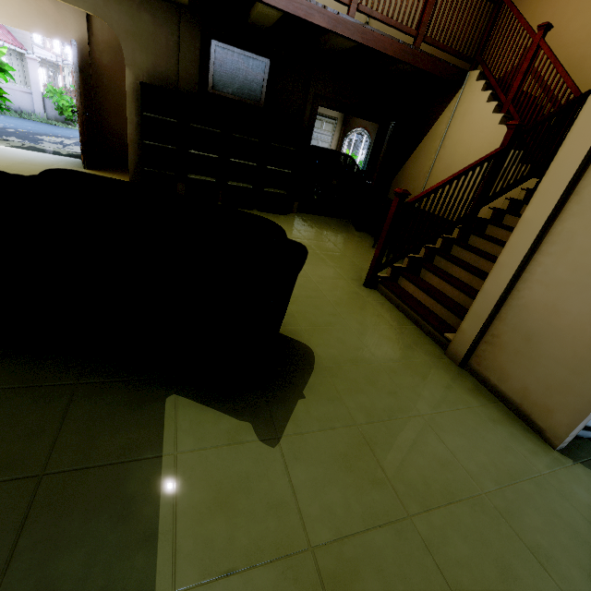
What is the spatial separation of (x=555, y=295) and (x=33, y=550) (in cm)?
290

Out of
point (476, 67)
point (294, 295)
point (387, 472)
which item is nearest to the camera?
point (387, 472)

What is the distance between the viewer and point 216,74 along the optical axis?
496 centimetres

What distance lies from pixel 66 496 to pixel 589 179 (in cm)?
315

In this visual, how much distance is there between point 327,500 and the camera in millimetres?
1343

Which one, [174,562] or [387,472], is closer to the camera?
[174,562]

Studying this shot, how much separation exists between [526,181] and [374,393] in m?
3.52

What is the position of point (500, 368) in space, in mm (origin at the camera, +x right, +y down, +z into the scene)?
(1574, 562, 2264)

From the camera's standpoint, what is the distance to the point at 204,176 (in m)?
5.57

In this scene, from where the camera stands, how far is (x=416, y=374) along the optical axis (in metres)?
2.33

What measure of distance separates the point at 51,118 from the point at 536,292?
2044 centimetres

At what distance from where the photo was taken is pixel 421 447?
172 centimetres

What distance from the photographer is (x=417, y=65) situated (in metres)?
4.54

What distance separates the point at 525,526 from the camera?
1439 mm

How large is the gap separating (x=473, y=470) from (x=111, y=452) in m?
1.87

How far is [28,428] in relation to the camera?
4.39ft

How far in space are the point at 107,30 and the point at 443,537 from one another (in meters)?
8.86

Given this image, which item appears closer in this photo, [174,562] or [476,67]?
[174,562]

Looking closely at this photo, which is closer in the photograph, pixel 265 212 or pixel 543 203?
pixel 543 203

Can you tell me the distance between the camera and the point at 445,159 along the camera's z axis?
5203mm

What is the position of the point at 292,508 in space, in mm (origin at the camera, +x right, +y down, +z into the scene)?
(-14, 925, 1284)

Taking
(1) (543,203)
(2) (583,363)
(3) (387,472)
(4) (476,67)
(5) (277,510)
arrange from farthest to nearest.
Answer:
1. (4) (476,67)
2. (1) (543,203)
3. (2) (583,363)
4. (3) (387,472)
5. (5) (277,510)

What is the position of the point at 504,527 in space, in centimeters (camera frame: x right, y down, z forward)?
(100, 111, 141)
